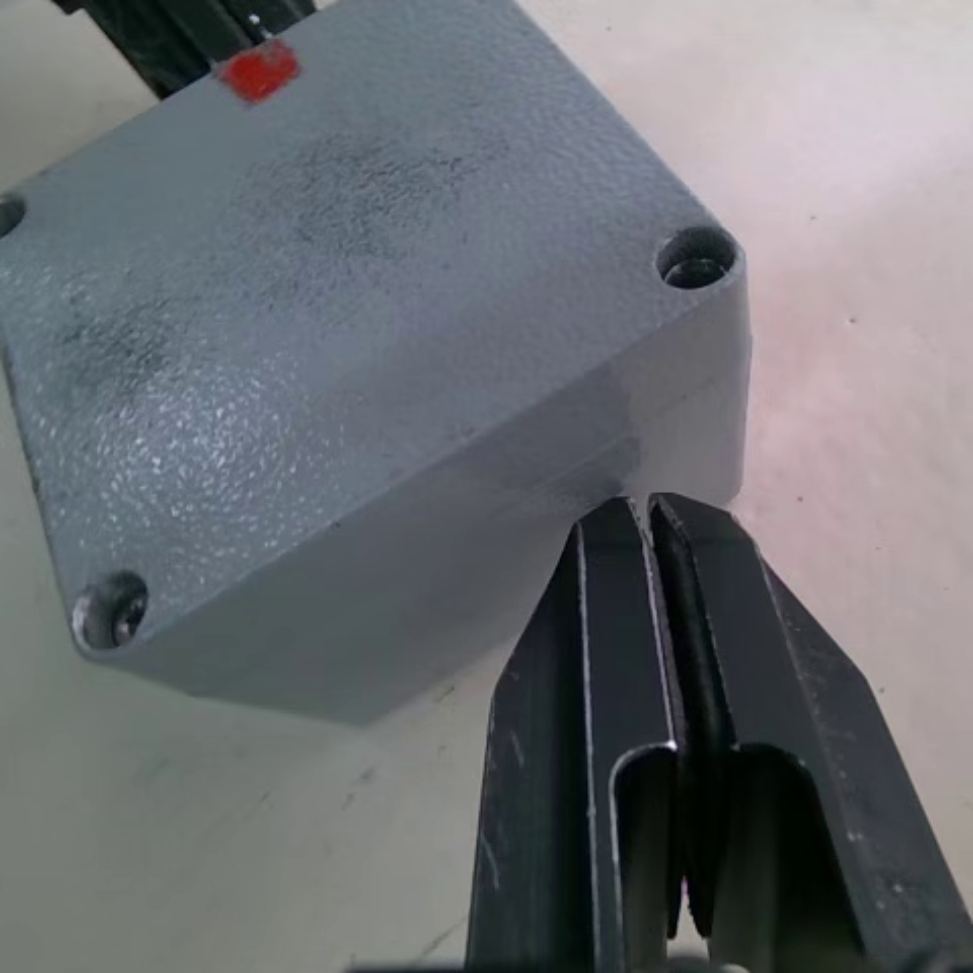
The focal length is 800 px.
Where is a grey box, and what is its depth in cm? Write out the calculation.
Position in the image: (347, 329)
Edges: (47, 535), (672, 175)
Apparent size = √((672 − 47)² + (535 − 175)²) = 721 px
Real size ≈ 7.6 cm
Depth = focal length × real size / apparent size = 800 × 7.6 / 721 = 8.4 cm
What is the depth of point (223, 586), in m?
0.076
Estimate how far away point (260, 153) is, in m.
0.098
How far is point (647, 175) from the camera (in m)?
0.086
